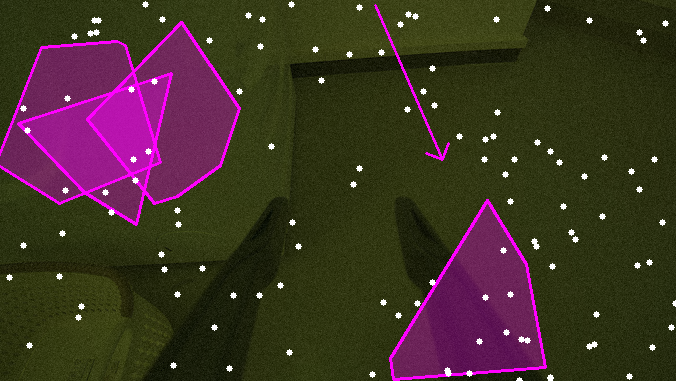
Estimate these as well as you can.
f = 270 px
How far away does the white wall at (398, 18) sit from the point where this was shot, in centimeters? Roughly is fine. 71
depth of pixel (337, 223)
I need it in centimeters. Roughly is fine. 52
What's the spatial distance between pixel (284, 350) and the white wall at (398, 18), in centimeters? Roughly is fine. 81
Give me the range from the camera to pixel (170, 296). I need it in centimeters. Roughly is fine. 45
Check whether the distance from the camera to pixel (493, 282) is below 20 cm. No.
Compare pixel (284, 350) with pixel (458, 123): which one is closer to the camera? pixel (284, 350)
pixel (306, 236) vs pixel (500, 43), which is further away pixel (500, 43)
